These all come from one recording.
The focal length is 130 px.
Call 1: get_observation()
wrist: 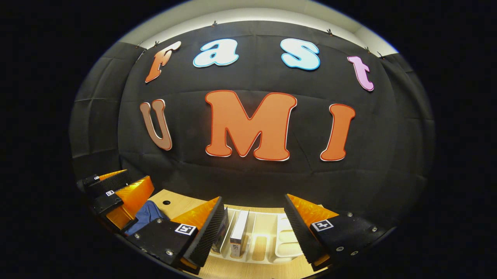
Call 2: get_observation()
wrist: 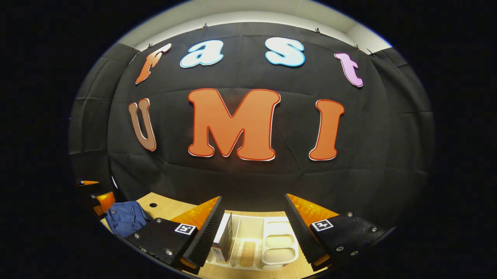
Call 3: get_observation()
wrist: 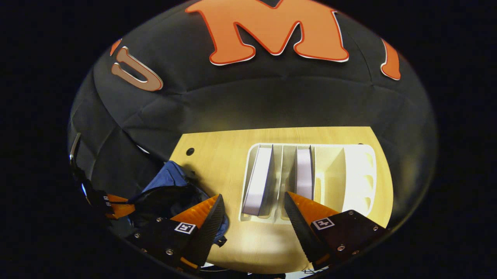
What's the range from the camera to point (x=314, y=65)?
22.3 cm
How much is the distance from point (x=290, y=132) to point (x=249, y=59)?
39.7 cm
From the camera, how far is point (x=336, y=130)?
48.1 cm
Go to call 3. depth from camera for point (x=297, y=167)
20.8 cm
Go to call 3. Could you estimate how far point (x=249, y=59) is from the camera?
23.5 cm
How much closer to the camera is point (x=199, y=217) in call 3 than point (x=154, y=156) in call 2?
41.5 cm
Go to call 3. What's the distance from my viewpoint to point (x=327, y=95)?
31.8 cm
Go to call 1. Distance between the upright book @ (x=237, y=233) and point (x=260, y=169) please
32.3 cm
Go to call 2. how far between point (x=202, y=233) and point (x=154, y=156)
63.0 cm
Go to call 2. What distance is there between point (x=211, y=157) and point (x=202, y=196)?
27.8 cm
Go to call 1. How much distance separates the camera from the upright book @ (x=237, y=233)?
23.7 cm
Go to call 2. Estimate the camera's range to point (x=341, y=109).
42.0 cm
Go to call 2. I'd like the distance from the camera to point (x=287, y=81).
40.6 cm
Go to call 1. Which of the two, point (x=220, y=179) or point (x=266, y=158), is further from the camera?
point (x=220, y=179)
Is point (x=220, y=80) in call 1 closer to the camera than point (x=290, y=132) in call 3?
yep
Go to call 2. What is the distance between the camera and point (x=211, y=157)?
48.0 cm
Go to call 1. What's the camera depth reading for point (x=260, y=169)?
52.2 cm
